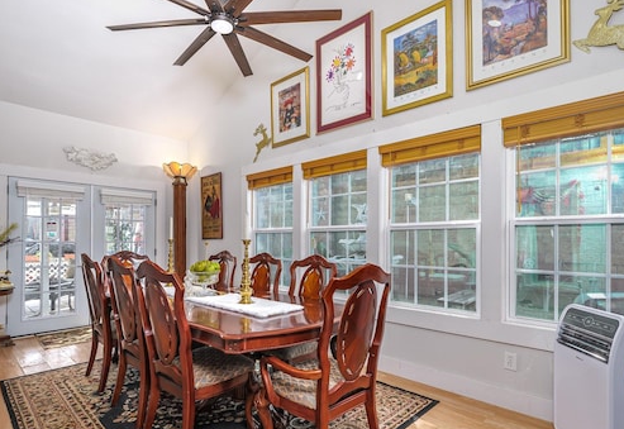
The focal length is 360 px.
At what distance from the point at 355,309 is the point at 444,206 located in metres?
1.70

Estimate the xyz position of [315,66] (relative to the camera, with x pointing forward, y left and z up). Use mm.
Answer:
(3909, -26, 1570)

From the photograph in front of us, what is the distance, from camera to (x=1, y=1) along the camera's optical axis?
10.5ft

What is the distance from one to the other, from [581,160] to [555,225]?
1.46 feet

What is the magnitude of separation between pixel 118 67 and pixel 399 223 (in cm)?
367

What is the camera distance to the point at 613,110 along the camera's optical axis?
223 cm

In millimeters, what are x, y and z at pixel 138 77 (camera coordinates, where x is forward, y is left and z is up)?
(4376, 2145, 1671)

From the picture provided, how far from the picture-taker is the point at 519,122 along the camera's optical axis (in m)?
2.55

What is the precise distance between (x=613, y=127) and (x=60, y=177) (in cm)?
545

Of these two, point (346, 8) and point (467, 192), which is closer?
point (467, 192)

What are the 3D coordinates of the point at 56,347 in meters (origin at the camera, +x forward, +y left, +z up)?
(3.70, 2.81, -1.46)

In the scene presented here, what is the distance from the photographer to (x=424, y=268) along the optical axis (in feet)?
10.1

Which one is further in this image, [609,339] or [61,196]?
[61,196]

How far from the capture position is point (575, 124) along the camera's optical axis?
236 centimetres

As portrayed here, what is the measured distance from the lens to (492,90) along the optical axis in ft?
8.94

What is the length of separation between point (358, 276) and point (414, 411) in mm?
1447

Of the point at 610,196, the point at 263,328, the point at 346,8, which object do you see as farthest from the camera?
the point at 346,8

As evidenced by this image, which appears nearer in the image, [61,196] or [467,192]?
[467,192]

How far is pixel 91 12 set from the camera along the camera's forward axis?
356 centimetres

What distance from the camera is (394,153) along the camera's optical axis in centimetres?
321

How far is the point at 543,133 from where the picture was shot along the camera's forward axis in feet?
8.11

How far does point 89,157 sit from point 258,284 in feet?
10.3

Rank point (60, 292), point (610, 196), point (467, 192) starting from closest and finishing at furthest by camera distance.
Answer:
1. point (610, 196)
2. point (467, 192)
3. point (60, 292)
